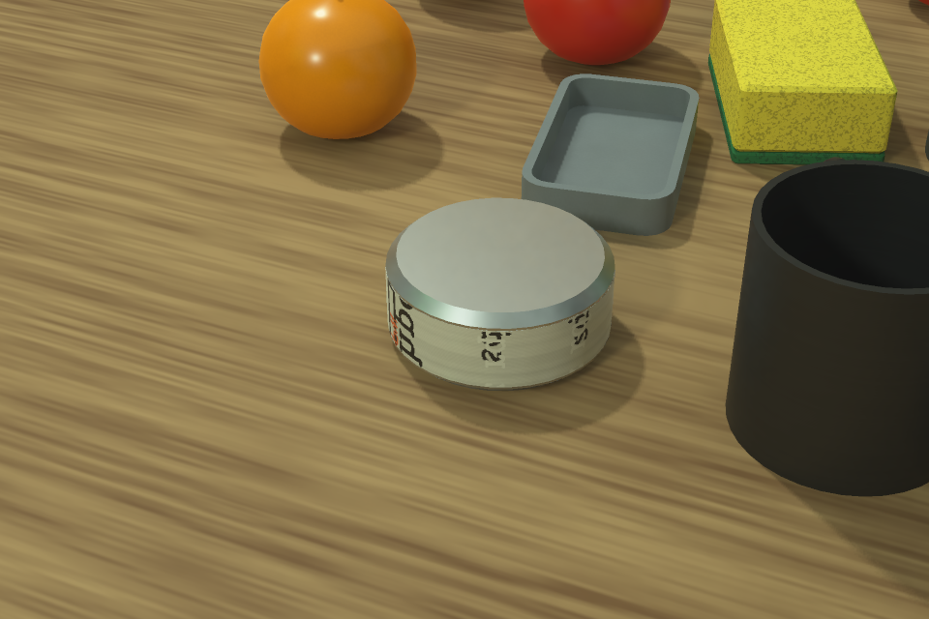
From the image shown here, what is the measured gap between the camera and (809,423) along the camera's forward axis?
0.459 metres

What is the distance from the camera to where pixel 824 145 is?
641 millimetres

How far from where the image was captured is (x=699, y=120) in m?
0.683

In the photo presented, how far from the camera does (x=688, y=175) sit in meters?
0.640

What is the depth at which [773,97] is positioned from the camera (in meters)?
0.627

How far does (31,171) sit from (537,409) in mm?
279

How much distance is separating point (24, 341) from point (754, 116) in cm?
32.5

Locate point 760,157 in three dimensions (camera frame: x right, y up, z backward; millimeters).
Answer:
(134, 69, -645)

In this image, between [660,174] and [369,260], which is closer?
[369,260]

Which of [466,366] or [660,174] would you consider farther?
[660,174]

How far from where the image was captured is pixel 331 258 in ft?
1.922

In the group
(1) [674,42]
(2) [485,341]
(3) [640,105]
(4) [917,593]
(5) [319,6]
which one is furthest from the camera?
(1) [674,42]

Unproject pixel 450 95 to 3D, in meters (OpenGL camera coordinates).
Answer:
(-0.007, 0.106, -0.704)

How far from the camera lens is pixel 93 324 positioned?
549 millimetres

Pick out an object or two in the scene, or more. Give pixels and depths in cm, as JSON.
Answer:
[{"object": "can", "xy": [499, 293], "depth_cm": 50.4}, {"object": "mug", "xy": [833, 338], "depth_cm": 43.8}]

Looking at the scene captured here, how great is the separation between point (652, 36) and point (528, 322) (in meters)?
0.267

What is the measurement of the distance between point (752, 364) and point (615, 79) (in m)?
0.245

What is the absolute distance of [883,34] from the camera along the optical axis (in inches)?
29.95
